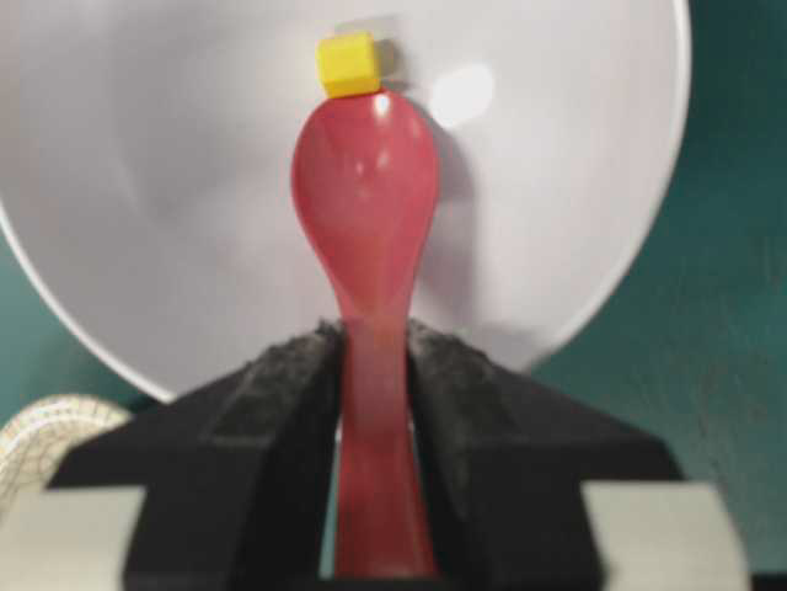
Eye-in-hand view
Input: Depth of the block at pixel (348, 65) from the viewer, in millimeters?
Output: ~199 millimeters
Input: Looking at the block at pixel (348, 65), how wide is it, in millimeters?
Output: ~16 millimeters
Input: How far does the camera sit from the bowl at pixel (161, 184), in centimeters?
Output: ~20.9 centimeters
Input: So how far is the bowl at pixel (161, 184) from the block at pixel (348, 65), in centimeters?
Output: ~5.8 centimeters
